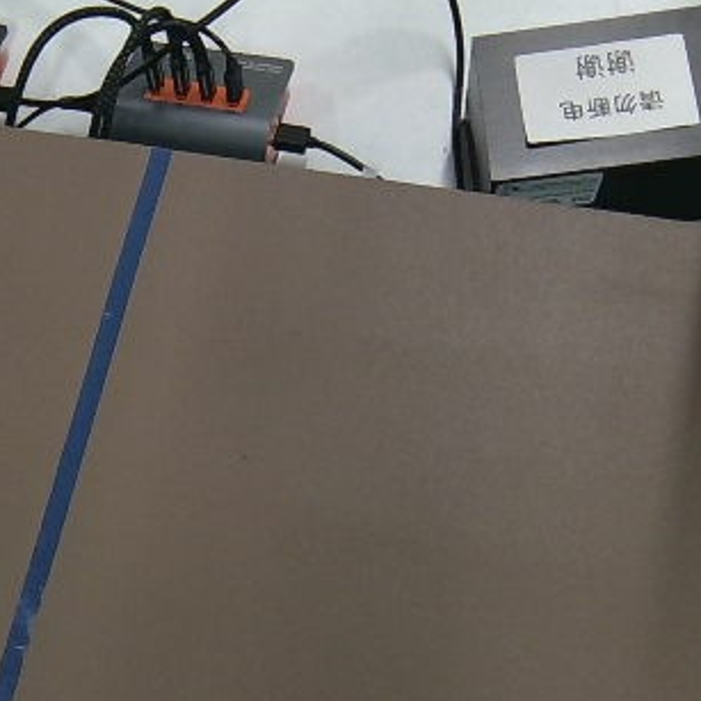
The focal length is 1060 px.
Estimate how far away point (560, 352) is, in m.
0.443
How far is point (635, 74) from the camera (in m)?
0.503
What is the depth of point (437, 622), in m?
0.424
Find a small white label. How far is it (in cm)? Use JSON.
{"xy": [629, 87], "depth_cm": 50.2}
